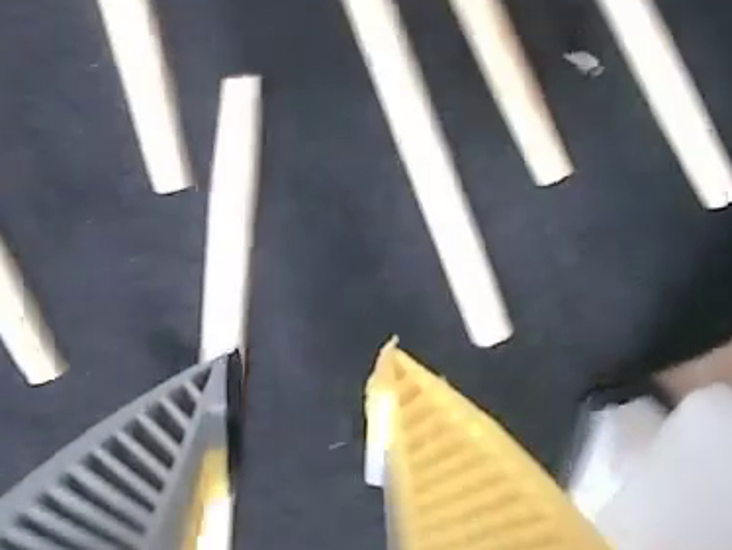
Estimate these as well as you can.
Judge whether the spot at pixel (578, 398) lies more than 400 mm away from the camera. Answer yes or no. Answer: no
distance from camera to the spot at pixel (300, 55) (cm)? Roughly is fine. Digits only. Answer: 16
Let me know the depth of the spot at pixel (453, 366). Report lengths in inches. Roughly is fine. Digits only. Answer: 8
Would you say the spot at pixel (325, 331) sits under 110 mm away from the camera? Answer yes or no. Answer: no
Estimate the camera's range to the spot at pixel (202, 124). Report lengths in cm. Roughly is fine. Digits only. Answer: 17
